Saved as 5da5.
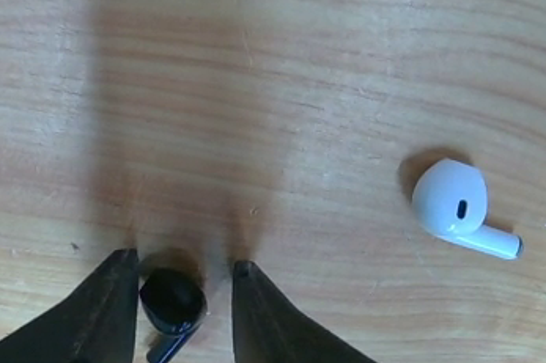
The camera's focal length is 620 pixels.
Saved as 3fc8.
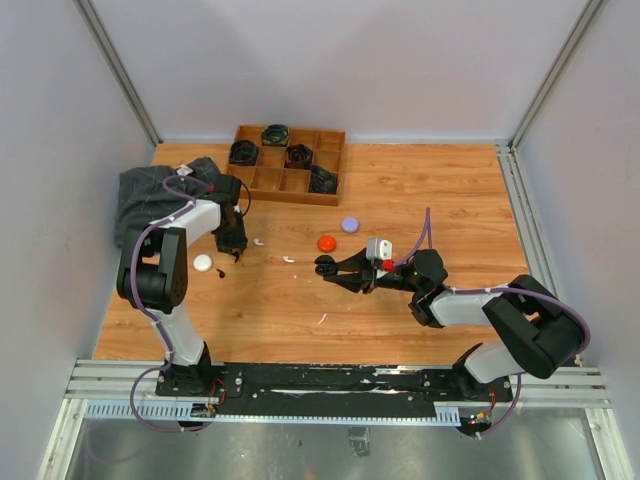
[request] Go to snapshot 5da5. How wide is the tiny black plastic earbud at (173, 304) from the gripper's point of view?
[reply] 0.6 inches
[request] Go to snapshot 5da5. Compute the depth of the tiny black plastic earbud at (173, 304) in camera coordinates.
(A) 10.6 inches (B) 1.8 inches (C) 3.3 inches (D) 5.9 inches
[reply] (D)
